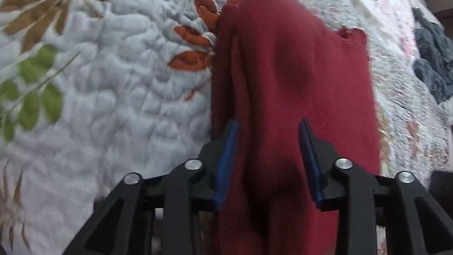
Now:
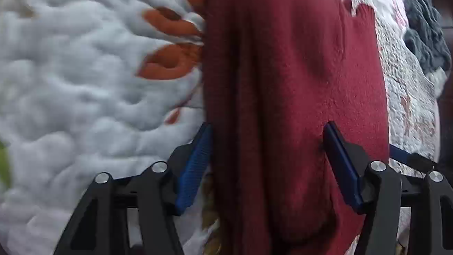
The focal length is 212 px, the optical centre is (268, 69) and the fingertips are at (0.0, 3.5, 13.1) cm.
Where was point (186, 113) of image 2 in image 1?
[198, 96]
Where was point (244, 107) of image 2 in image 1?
[235, 102]
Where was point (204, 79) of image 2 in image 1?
[212, 77]
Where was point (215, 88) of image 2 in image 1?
[220, 85]
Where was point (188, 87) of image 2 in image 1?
[201, 79]
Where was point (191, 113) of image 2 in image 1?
[201, 98]
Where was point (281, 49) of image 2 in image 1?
[264, 62]
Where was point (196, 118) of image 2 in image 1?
[205, 102]
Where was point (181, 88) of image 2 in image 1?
[196, 79]
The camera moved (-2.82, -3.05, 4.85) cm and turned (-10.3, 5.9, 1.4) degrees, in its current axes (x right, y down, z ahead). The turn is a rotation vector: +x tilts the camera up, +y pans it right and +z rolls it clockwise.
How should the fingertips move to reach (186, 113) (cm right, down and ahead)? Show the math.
Match in image 1: (198, 96)
Lens distortion: small
Without the rotation = (198, 96) rotated by (10.3, -5.9, -1.4) degrees = (174, 60)
Parallax in y = 60 - 113 = -53 px
Pixels from centre = 60 - 69 = -9 px
Depth = (focal length · move down - pixels from centre · move ahead) / parallax = (212 · (-3.05) - (-9) · 4.85) / (-53) = (-646.6 - (-43.65)) / (-53) = -602.95 / (-53) = 11.4 cm
Right of the camera ≈ -4.7 cm
Down from the camera ≈ 2.5 cm
Offset = (right, down, depth) - fingertips = (-4.7, 2.5, 11.4) - (0.0, 3.5, 13.1) = (-4.7, -1.0, -1.7) cm
Would closing now pinch that exact spot? maybe
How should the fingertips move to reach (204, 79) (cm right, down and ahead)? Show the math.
Match in image 1: (212, 77)
Lens distortion: small
Without the rotation = (212, 77) rotated by (10.3, -5.9, -1.4) degrees = (187, 40)
Parallax in y = 40 - 79 = -39 px
Pixels from centre = 40 - 69 = -29 px
Depth = (focal length · move down - pixels from centre · move ahead) / parallax = (212 · (-3.05) - (-29) · 4.85) / (-39) = (-646.6 - (-140.65)) / (-39) = -505.95 / (-39) = 13.0 cm
Right of the camera ≈ -4.1 cm
Down from the camera ≈ 0.6 cm
Offset = (right, down, depth) - fingertips = (-4.1, 0.6, 13.0) - (0.0, 3.5, 13.1) = (-4.1, -2.9, -0.1) cm
Would closing now pinch that exact spot? no
